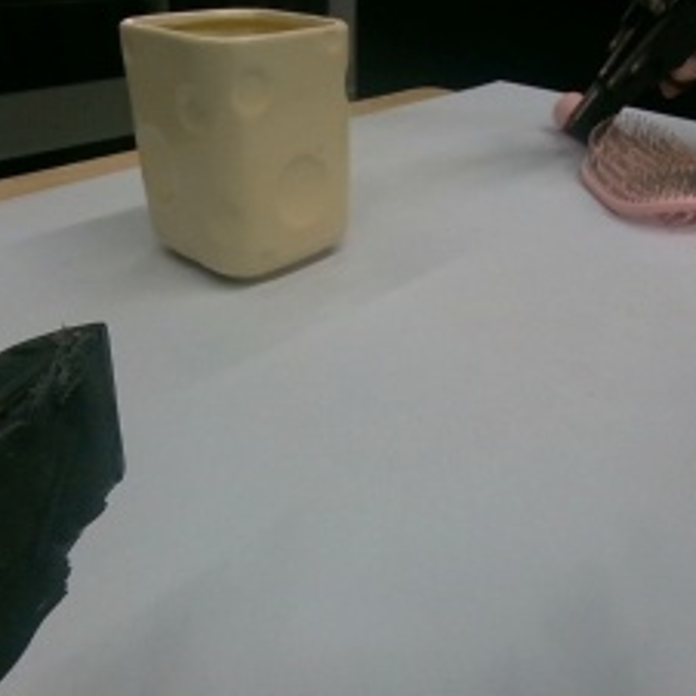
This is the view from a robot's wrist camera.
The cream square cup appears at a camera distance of 264 mm.
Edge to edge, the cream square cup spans 97 mm.
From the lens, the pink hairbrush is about 418 mm away.
